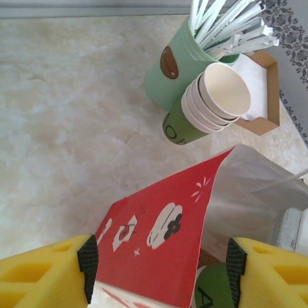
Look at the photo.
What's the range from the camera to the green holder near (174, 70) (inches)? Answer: 16.5 in
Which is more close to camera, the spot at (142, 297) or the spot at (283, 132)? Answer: the spot at (142, 297)
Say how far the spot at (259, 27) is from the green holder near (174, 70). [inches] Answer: 5.9 in
